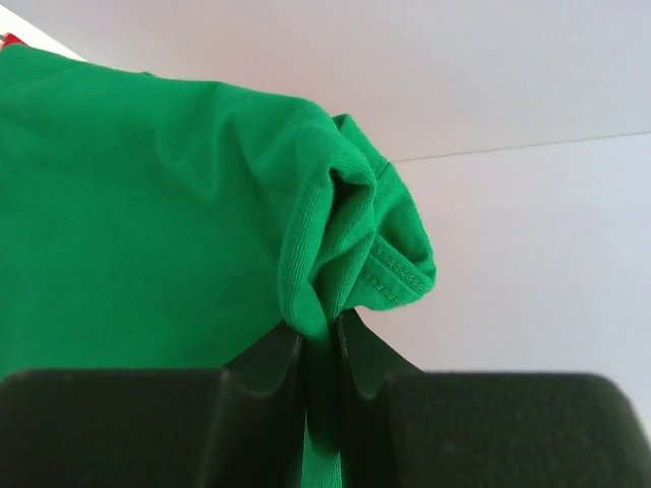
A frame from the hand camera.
How far off is the spot at (x=461, y=20) from the spot at (x=554, y=316)? Report lengths in centimeters. Answer in a sentence.
I get 25.7 centimeters.
How far does the camera sit from the spot at (x=554, y=316)? Report lengths in centimeters. Tell me briefly.
Around 35.3 centimeters.
Tell me the distance from the camera to the spot at (x=309, y=18). Report lengths in centimeters. Tell me briefly.
Looks like 28.1 centimeters.
Farther one, the spot at (x=461, y=20) or the spot at (x=97, y=180)? Answer in a sentence.
The spot at (x=461, y=20) is more distant.
The spot at (x=437, y=107) is how far from the camera? Report lengths in centimeters. Answer in a sentence.
That's 36.2 centimeters.
What distance is the spot at (x=114, y=204) from the camera at? Report lengths in centimeters. Tell me briefly.
Roughly 16.4 centimeters from the viewpoint.
Guess how far the spot at (x=20, y=190) is from the lens. Report lengths in centimeters. Tell me briefly.
17.5 centimeters.
